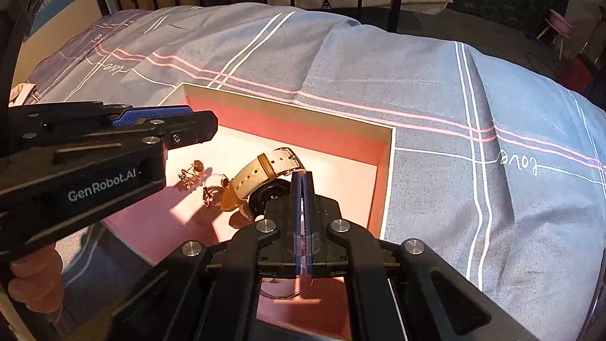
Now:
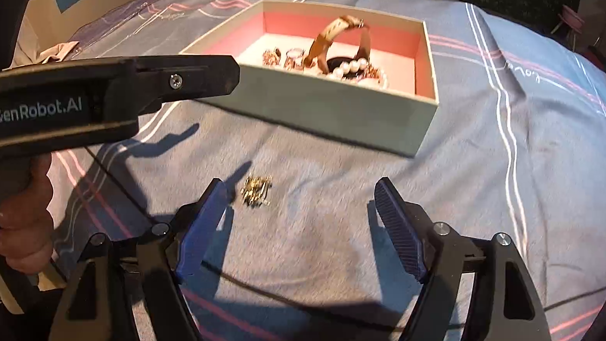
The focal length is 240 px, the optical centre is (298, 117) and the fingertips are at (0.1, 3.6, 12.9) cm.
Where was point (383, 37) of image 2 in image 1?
[338, 142]
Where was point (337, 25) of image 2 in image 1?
[253, 173]
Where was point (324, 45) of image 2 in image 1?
[236, 201]
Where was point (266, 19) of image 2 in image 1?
[192, 105]
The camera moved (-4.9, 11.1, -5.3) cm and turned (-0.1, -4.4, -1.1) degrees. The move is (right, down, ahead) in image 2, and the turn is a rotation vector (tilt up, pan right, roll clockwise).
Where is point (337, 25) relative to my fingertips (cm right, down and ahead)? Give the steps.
Match in image 1: (253, 173)
Lens distortion: small
Corrected for the turn = (253, 173) rotated by (0.1, 4.4, 1.1) degrees = (271, 171)
Disparity in y = 171 - 25 = 146 px
Pixels from centre = 171 - 117 = 54 px
Depth = (focal length * move down - pixels from centre * move ahead) / disparity = (240 * 11.1 - 54 * (-5.3)) / 146 = (2664 - (-286.2)) / 146 = 2950.2 / 146 = 20.2 cm
Right of the camera: about 3.5 cm
Down from the camera: about -8.3 cm
From the fingertips = (right, down, depth) - fingertips = (3.5, -8.3, 20.2) - (0.1, 3.6, 12.9) = (3.4, -11.9, 7.3) cm
Would the fingertips close on that exact spot? no
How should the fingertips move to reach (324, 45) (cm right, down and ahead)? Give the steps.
Match in image 1: (236, 201)
Lens distortion: small
Corrected for the turn = (236, 201) rotated by (0.1, 4.4, 1.1) degrees = (254, 198)
Disparity in y = 198 - 45 = 153 px
Pixels from centre = 198 - 117 = 81 px
Depth = (focal length * move down - pixels from centre * move ahead) / disparity = (240 * 11.1 - 81 * (-5.3)) / 153 = (2664 - (-429.3)) / 153 = 3093.3 / 153 = 20.2 cm
Right of the camera: about 2.3 cm
Down from the camera: about -6.3 cm
From the fingertips = (right, down, depth) - fingertips = (2.3, -6.3, 20.2) - (0.1, 3.6, 12.9) = (2.2, -9.9, 7.3) cm
Would the fingertips close on that exact spot? no
